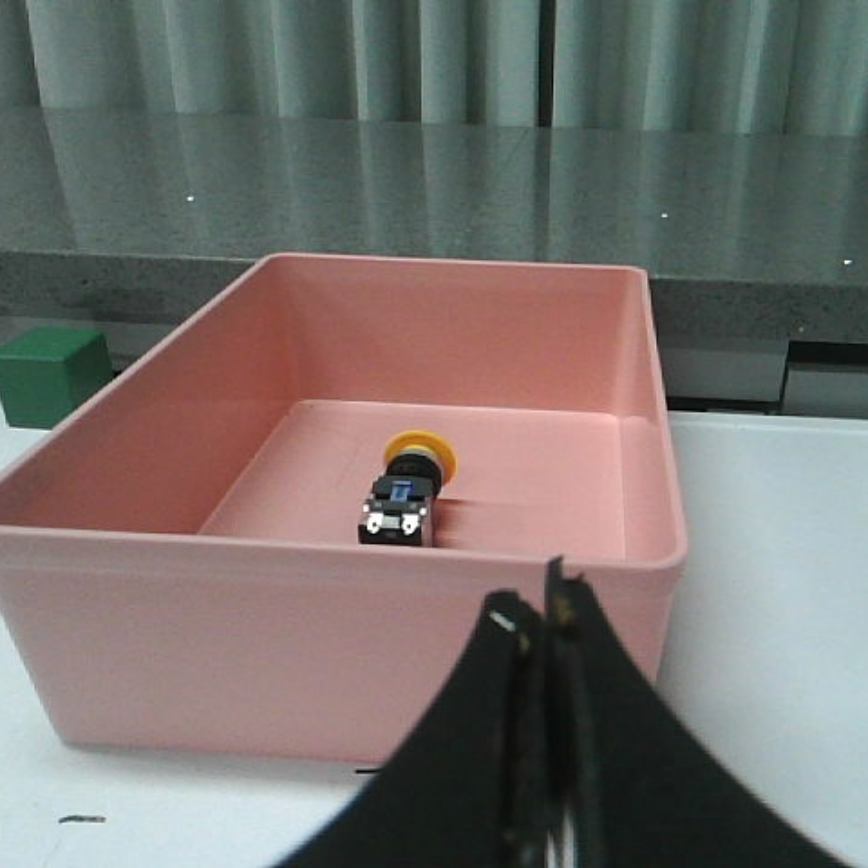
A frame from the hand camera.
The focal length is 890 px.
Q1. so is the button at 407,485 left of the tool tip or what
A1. Yep

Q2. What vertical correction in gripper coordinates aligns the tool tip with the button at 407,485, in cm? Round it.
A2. Shift 11 centimetres down.

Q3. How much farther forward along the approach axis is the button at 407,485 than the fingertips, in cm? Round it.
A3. About 29 centimetres, forward only.

